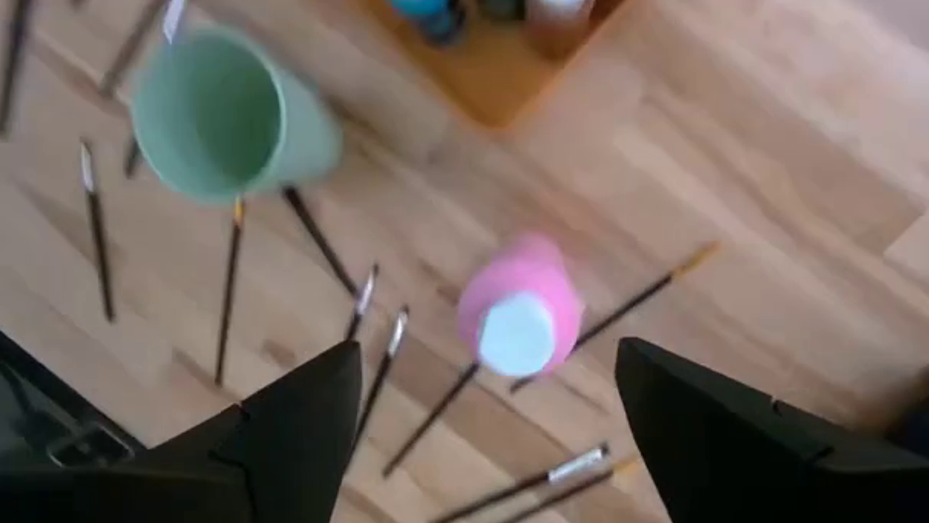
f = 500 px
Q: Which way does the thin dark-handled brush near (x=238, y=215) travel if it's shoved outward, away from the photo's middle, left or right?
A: left
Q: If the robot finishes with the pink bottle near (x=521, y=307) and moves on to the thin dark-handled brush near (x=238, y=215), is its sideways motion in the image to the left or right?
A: left
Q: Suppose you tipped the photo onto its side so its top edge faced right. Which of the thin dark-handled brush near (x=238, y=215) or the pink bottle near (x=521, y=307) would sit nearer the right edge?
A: the thin dark-handled brush
